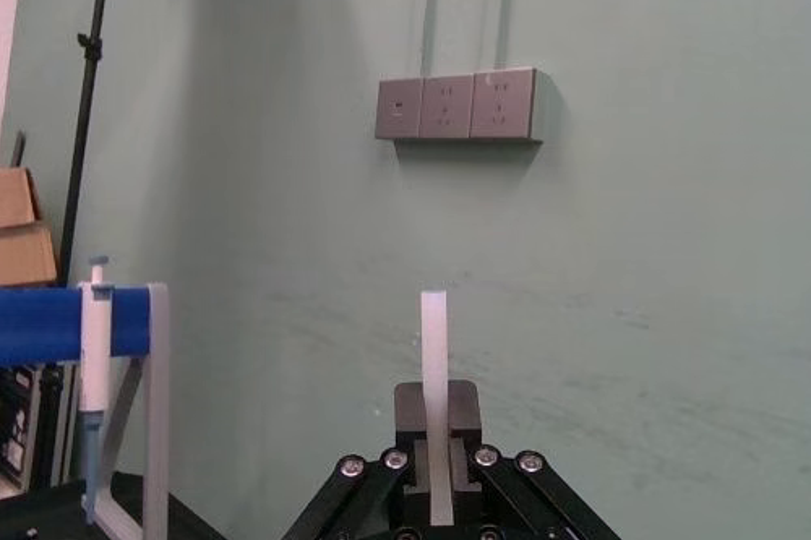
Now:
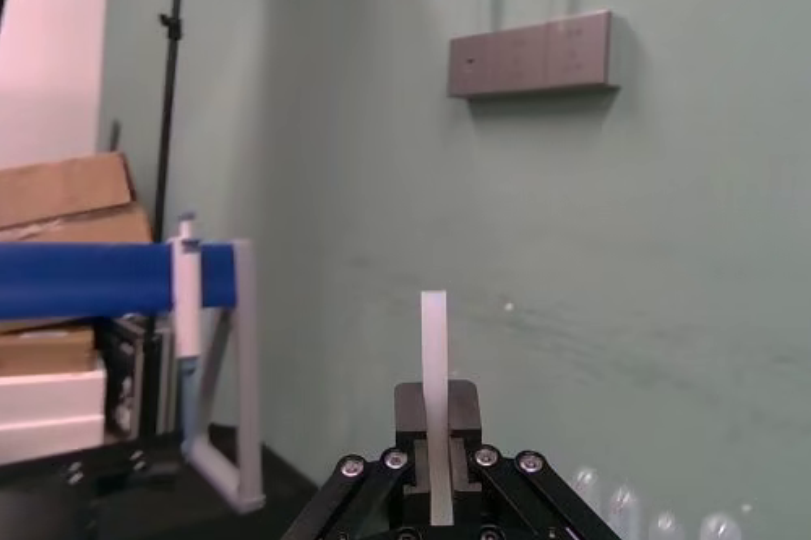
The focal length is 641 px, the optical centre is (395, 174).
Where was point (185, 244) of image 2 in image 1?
[96, 290]
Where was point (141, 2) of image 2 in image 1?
[57, 13]
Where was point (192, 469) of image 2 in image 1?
[90, 527]
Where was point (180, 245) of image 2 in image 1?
[90, 292]
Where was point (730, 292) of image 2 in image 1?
[640, 346]
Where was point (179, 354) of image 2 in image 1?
[82, 406]
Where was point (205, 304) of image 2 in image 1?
[114, 353]
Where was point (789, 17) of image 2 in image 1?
[698, 88]
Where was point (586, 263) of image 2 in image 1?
[505, 311]
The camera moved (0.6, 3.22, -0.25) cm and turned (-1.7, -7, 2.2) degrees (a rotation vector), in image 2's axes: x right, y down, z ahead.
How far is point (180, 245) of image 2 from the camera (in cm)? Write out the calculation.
Match in image 1: (90, 292)
Lens distortion: small
Without the rotation = (90, 292) rotated by (1.7, 7, -2.2) degrees = (186, 277)
Disparity in y = 277 - 245 = 32 px
Pixels from centre = 277 - 174 = 103 px
Depth = (focal length · move down - pixels from centre · move ahead) / disparity = (641 · 3.22 - 103 · (-0.25)) / 32 = (2064.02 - (-25.75)) / 32 = 2089.77 / 32 = 65.3 cm
